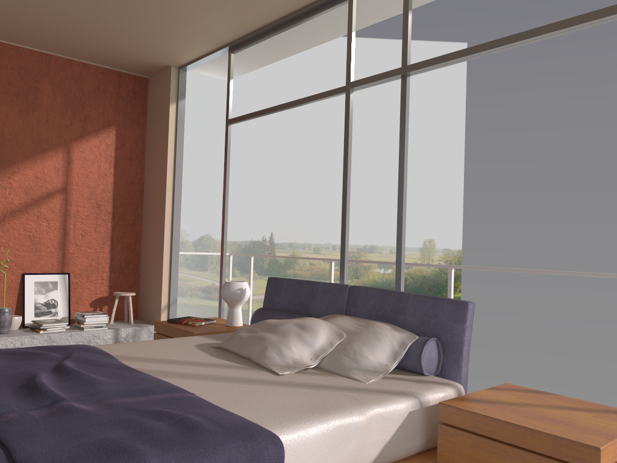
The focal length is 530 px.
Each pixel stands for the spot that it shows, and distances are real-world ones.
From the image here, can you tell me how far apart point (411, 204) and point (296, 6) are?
19250 mm

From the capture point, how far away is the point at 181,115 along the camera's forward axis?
6.02 m

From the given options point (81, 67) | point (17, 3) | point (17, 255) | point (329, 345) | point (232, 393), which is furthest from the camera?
point (81, 67)

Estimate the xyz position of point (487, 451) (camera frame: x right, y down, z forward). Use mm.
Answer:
(681, 835, 2031)

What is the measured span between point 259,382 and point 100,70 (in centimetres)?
487

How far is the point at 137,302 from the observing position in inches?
248

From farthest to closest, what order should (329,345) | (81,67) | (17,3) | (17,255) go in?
(81,67), (17,255), (17,3), (329,345)

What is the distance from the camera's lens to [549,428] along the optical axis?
6.29 ft

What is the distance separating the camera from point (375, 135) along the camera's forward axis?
2312cm

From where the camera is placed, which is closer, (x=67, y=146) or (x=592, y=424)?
(x=592, y=424)

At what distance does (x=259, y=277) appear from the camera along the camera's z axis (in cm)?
2279

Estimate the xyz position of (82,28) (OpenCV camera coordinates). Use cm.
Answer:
(-211, -190, 500)

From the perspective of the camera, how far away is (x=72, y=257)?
5819 mm

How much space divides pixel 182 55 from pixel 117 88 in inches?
41.1

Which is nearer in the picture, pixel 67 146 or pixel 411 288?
pixel 67 146

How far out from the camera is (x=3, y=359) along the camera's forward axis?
2574 mm

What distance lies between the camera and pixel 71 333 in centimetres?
526

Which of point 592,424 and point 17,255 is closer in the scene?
point 592,424

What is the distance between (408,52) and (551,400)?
7.83ft

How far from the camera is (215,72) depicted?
6136 millimetres

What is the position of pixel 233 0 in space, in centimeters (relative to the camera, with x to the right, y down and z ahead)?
(-61, -187, 432)

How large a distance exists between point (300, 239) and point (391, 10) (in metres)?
18.6

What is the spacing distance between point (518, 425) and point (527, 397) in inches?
16.5
